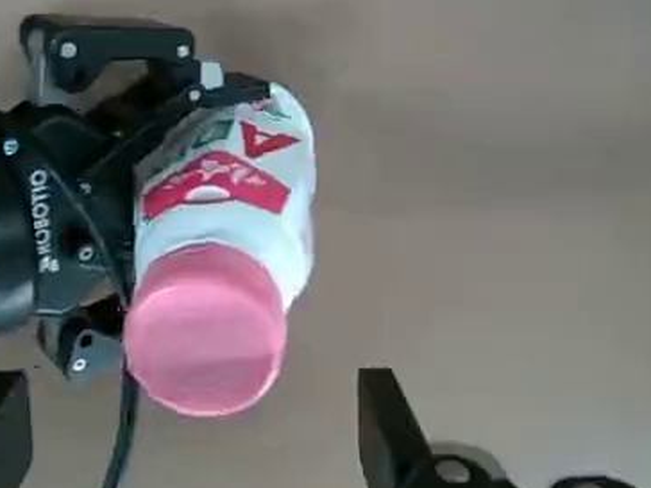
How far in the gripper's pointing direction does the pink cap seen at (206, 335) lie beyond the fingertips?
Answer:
Approx. 1.3 centimeters.
